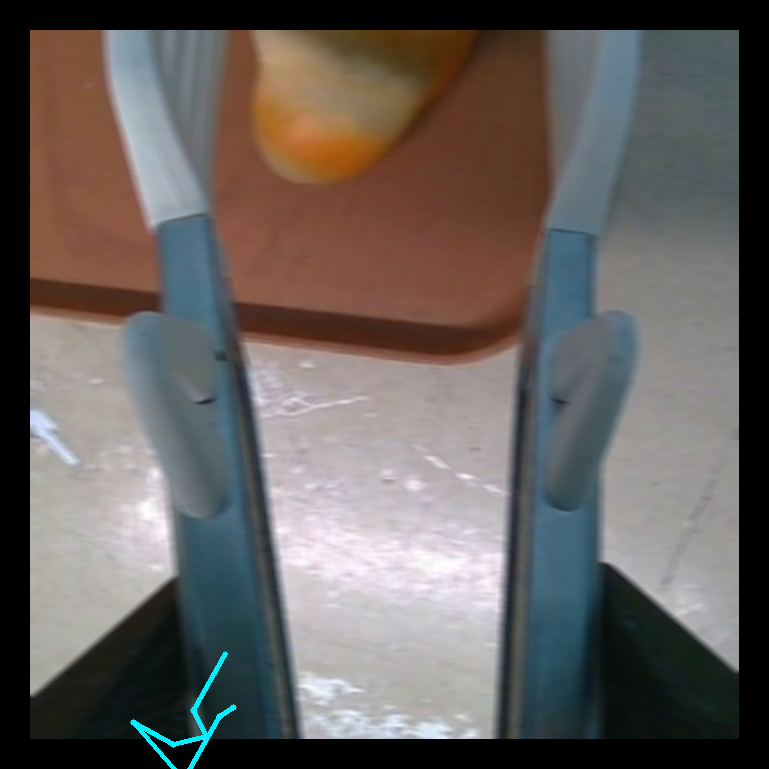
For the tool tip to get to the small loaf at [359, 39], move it 9 millimeters to the left, 63 millimeters up and 107 millimeters forward.
